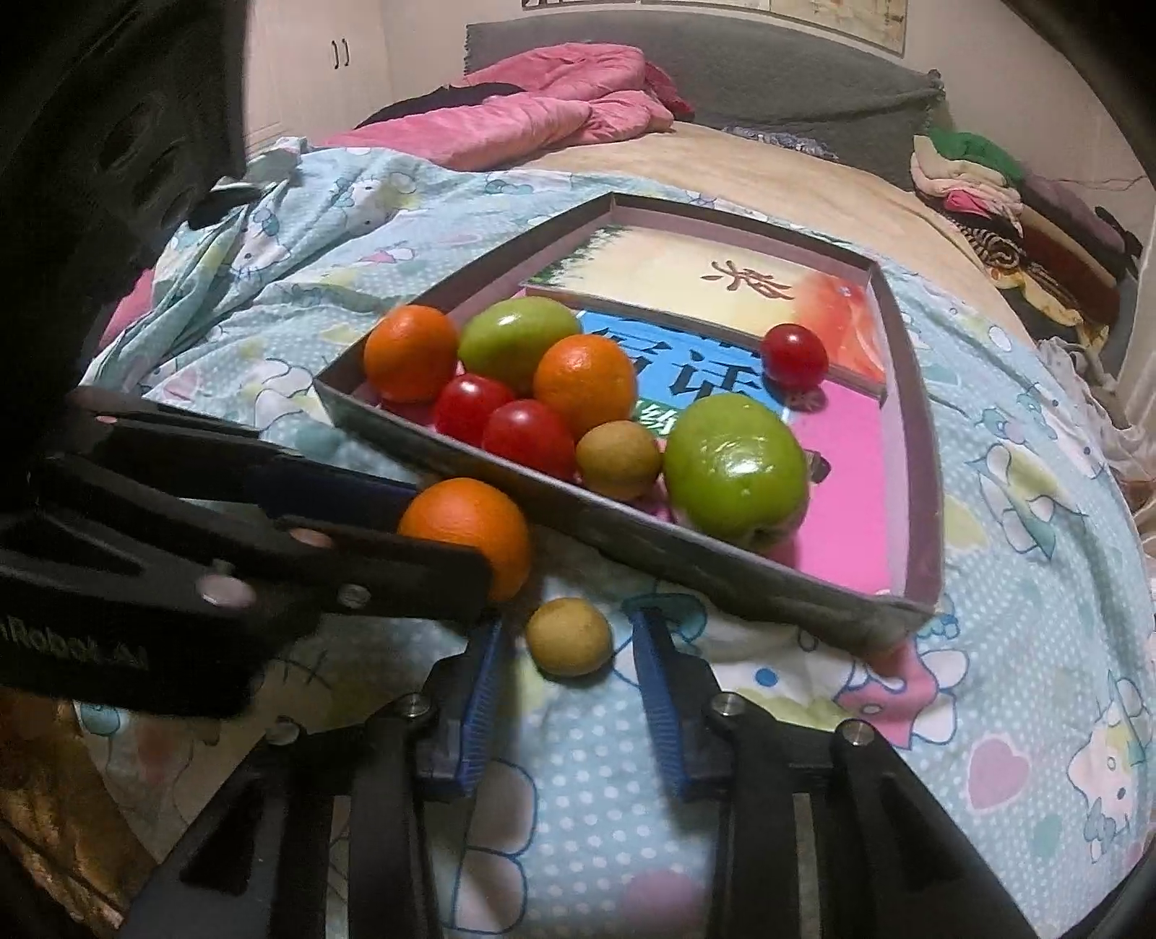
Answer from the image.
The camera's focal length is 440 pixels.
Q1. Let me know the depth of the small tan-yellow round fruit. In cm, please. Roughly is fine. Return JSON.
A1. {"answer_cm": 11}

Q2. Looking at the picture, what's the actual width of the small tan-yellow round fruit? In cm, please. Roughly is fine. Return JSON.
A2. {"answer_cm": 2}

